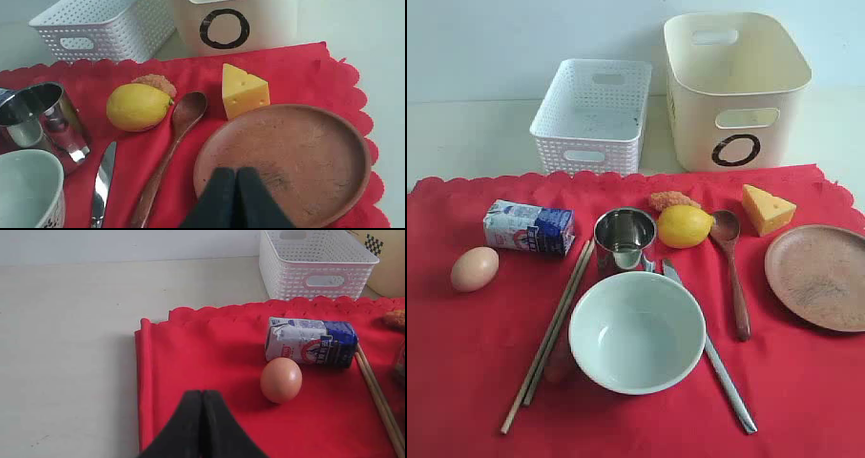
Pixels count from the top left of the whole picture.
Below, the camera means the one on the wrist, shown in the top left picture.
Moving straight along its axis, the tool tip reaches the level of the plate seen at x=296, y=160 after 0.187 metres.
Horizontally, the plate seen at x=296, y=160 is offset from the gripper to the right.
